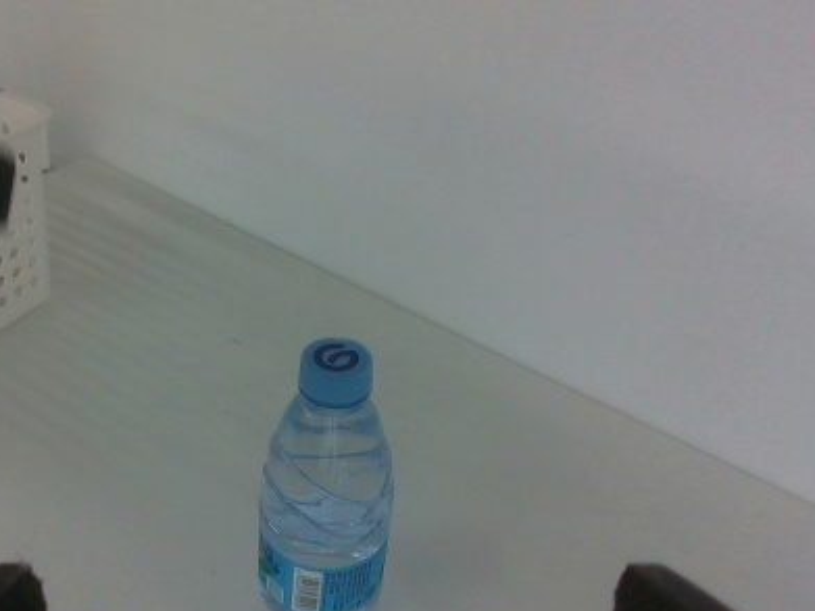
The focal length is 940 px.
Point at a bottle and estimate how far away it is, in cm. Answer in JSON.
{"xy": [328, 482], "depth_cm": 41.6}
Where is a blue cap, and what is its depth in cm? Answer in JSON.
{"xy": [336, 357], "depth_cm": 40.2}
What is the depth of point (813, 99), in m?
0.461
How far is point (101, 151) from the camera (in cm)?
86.0
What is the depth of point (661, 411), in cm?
60.6
